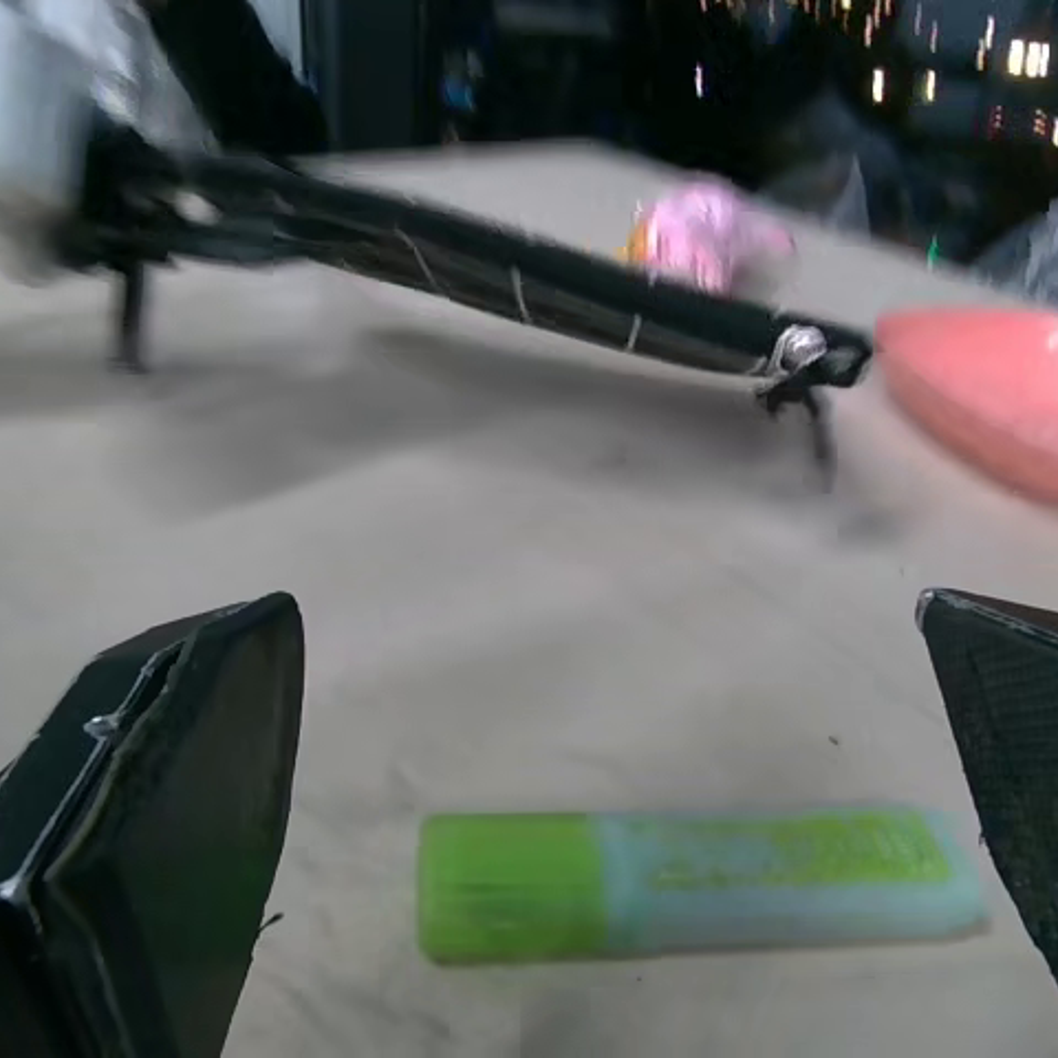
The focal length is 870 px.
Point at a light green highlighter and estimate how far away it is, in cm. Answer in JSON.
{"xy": [512, 887], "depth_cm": 16.5}
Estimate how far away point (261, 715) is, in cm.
8.5
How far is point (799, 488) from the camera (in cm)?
31.4
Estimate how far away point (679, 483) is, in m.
0.308
